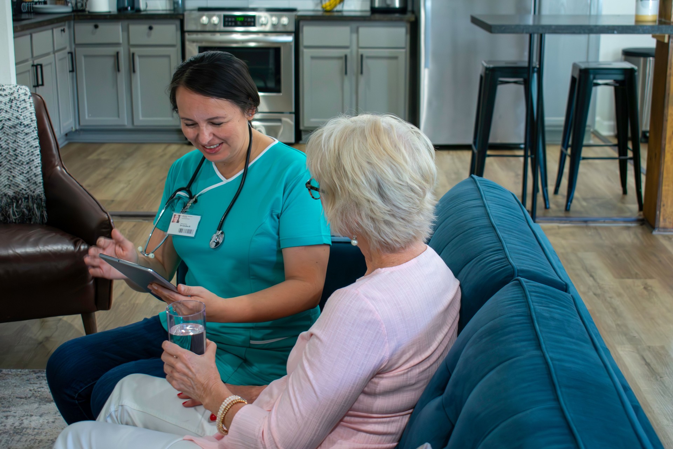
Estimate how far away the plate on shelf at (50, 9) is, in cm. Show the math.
Edges: (33, 8), (72, 8)
Actual size ≈ 30.0 cm
Size in the image = 72 − 33 = 39 px
Focal length ≈ 650 px
Depth = focal length × actual size ÷ size in the image = 650 × 30.0 ÷ 39 = 500.0 cm
